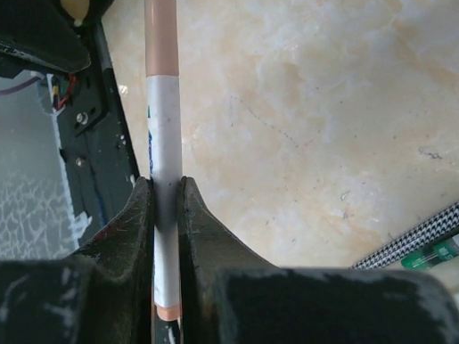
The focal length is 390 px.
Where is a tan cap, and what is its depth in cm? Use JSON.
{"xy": [160, 29], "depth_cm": 14.0}
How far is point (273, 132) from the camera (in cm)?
26.7
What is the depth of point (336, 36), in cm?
23.8
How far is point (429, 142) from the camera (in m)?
0.199
